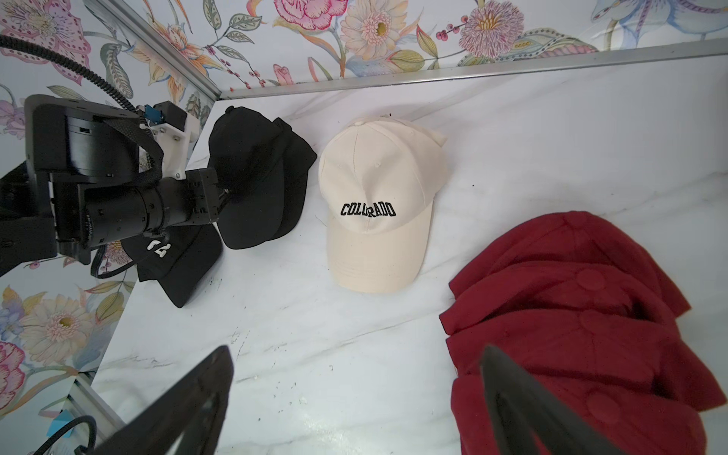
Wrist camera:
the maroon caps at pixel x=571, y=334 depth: 19cm
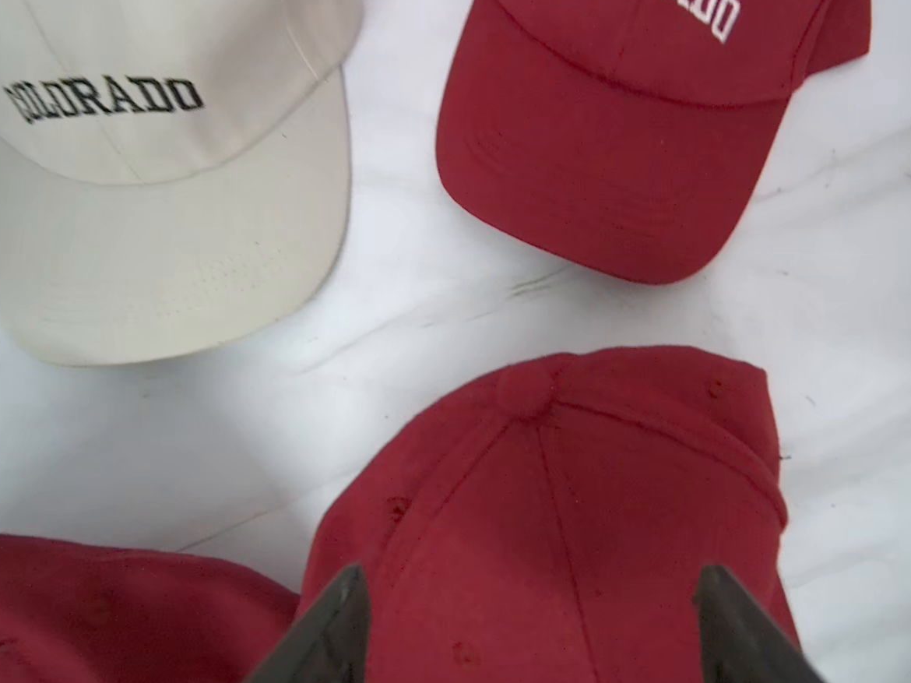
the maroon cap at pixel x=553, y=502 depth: 14cm
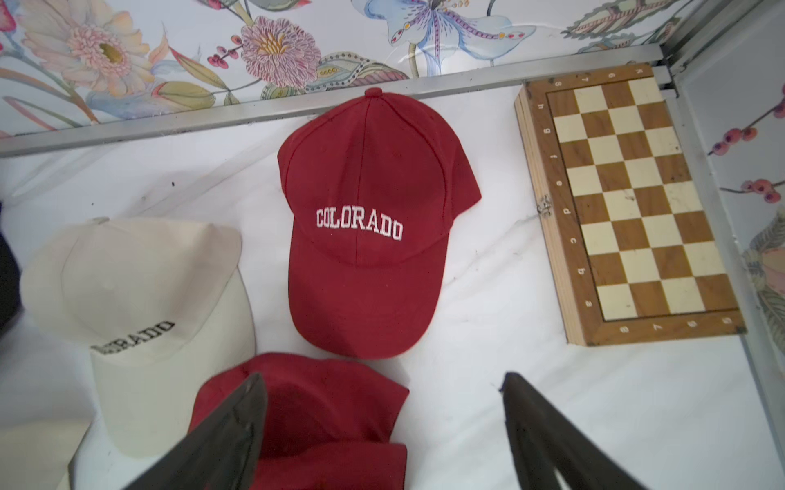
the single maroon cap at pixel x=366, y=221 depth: 23cm
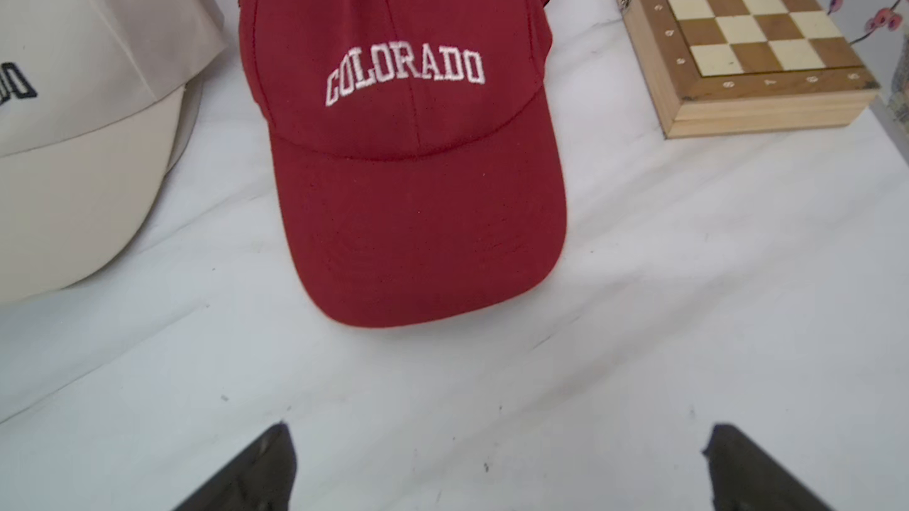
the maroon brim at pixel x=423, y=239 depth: 20cm
